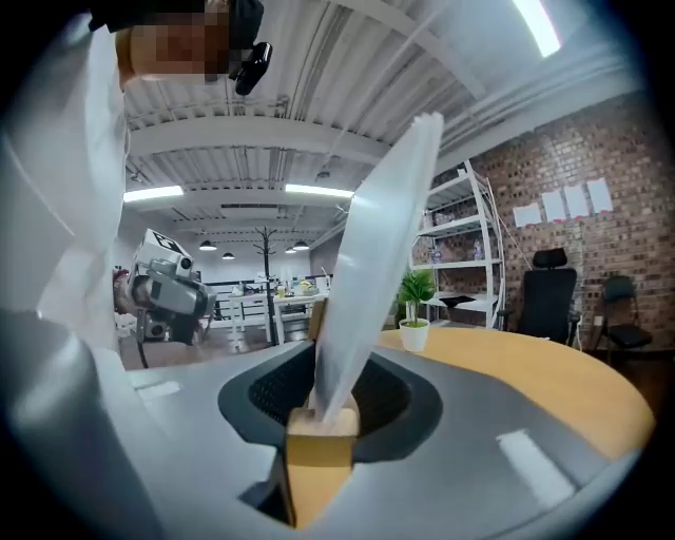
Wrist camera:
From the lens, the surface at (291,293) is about 200cm away.
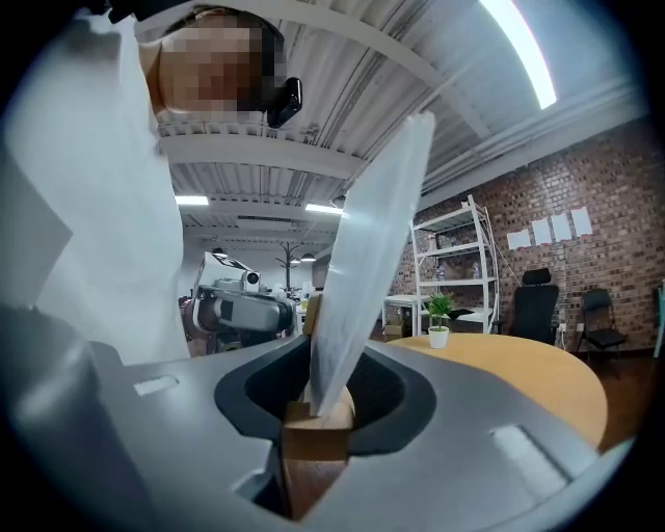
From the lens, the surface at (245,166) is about 225cm away.
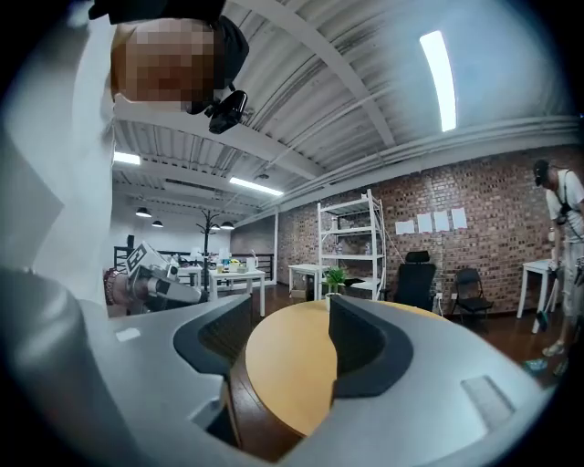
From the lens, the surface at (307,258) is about 352cm away.
